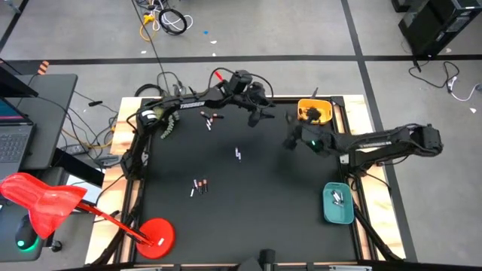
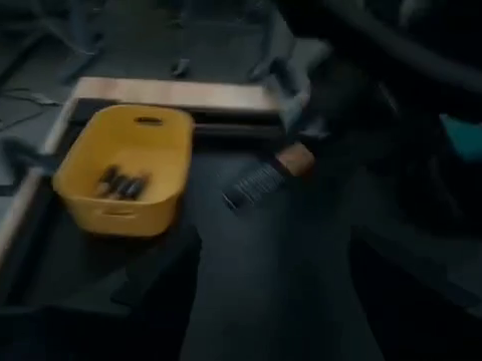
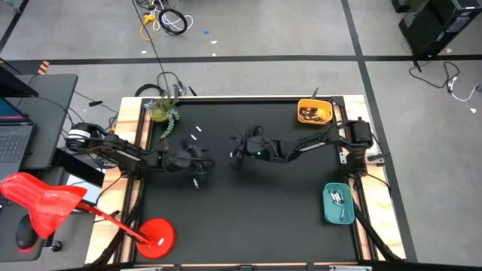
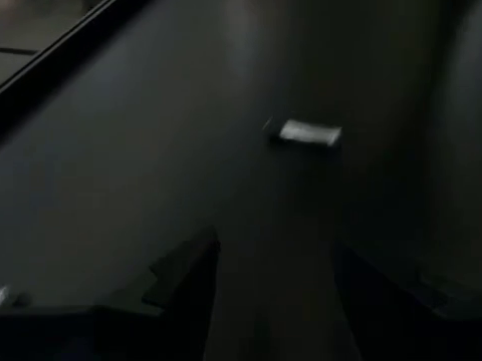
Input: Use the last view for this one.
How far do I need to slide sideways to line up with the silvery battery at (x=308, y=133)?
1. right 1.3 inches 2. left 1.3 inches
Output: 1
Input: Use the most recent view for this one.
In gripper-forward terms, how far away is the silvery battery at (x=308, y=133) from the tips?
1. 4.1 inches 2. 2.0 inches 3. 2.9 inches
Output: 1
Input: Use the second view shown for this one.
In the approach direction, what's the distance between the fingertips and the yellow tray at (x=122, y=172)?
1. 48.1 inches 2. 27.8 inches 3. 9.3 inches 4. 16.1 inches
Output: 3
